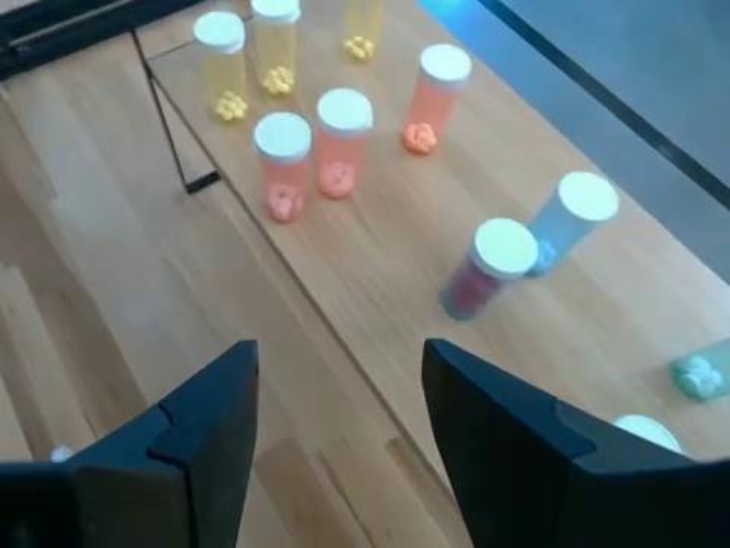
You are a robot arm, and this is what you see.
### Suppose the pink medicine bottle at (344, 107) gets towed away from the yellow bottle at (219, 28). Which side of the pink medicine bottle at (344, 107) is at the front, left or right?
right

### Leave the rightmost of the two items and take the other. Which one gets taken, the yellow bottle at (219, 28) or the pink medicine bottle at (344, 107)?
the yellow bottle

### Using screen coordinates where y increases downward, is the dy needed to move a cursor from the white cap at (283, 134) to the yellow bottle at (219, 28) negative or positive?
negative

